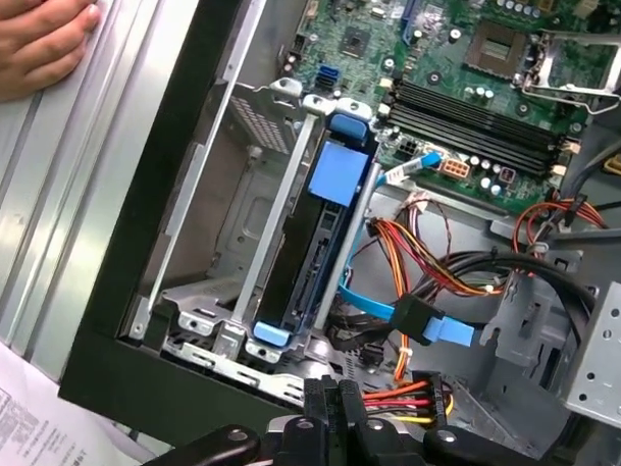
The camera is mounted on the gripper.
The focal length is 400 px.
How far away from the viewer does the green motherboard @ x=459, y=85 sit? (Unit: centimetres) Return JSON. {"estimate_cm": 33.5}
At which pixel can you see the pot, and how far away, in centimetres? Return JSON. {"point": null, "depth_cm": null}
